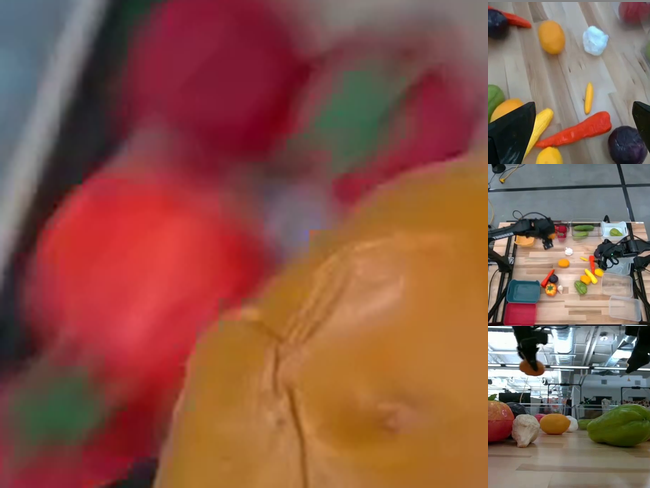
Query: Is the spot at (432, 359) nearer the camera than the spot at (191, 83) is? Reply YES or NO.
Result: YES
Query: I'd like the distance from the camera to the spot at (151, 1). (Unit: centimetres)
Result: about 37.9 centimeters
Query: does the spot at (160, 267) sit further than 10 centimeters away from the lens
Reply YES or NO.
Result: YES
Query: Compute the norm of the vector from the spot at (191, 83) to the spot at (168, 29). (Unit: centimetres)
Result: about 1.9 centimeters
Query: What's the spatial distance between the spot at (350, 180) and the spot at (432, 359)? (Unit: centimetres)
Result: about 20.0 centimeters
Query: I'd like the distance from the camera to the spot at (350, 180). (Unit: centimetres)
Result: about 27.5 centimeters
